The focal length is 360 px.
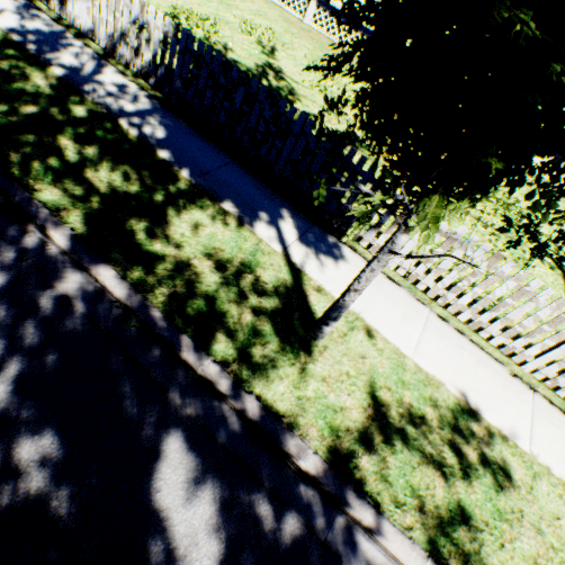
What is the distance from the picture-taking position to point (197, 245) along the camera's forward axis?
15.0 feet

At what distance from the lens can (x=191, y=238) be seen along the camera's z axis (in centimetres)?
462

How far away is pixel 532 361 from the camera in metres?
5.62

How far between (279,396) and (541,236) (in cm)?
917

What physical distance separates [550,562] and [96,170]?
6.82 meters

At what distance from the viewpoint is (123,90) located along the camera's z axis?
6.09m

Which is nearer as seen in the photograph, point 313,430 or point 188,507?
point 188,507

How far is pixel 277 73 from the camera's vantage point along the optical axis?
965cm

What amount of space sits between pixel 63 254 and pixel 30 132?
210 cm

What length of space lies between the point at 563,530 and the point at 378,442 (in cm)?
230

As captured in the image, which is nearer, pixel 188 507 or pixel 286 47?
pixel 188 507

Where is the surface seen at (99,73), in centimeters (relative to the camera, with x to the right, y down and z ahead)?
(-327, -372, 613)

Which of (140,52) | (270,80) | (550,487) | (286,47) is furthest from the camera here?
(286,47)

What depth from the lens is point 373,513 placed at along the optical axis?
345 cm

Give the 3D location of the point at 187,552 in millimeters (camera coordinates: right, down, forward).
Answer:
(-736, 2061, 2809)

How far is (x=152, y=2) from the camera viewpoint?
9.41 metres

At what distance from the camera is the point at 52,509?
8.60ft

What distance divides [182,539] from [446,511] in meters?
2.58

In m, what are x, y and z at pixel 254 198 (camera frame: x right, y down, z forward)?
(-0.45, -1.34, 5.67)

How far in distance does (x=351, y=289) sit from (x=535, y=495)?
10.6 ft

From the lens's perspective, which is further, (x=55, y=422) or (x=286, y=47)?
(x=286, y=47)

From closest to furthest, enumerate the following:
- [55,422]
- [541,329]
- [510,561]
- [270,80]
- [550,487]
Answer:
[55,422]
[510,561]
[550,487]
[541,329]
[270,80]

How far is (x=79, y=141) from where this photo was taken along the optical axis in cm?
488
